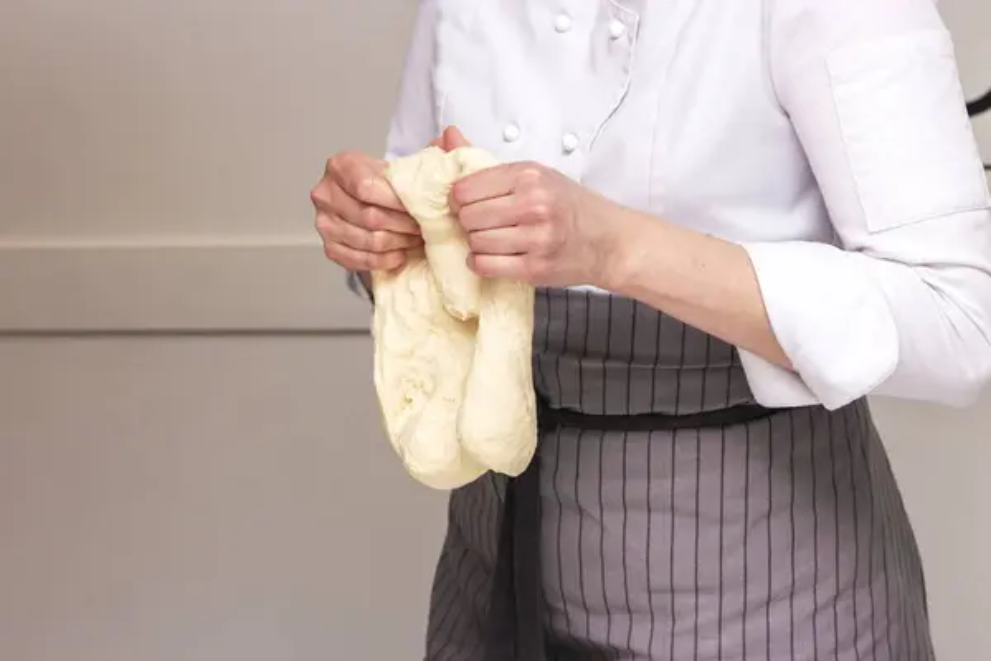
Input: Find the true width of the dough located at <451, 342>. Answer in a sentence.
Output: It's about 0.12 metres across.
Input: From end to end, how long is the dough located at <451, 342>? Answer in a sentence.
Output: It's about 0.25 metres long.
